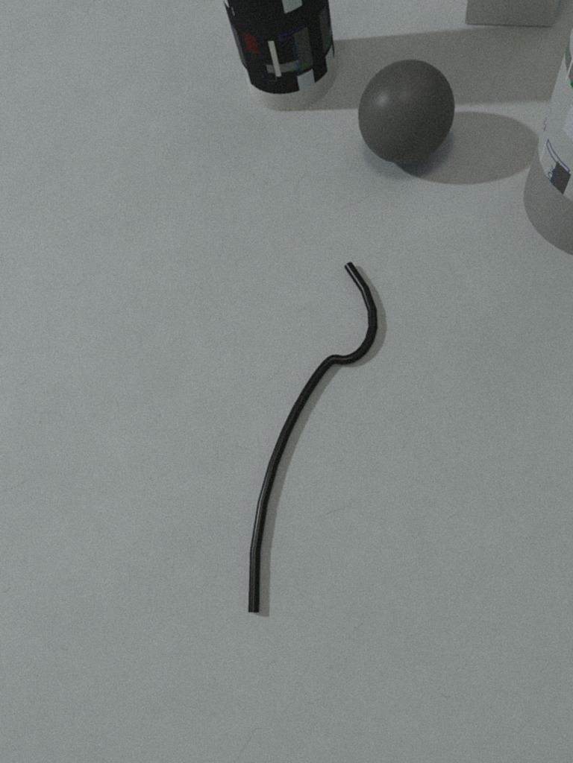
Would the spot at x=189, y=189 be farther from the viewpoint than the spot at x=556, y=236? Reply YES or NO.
YES.
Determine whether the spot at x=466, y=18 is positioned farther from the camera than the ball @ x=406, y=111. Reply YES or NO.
YES.
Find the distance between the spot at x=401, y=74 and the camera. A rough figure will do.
It's about 32cm away.
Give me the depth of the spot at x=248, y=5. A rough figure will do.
It's 33cm away.
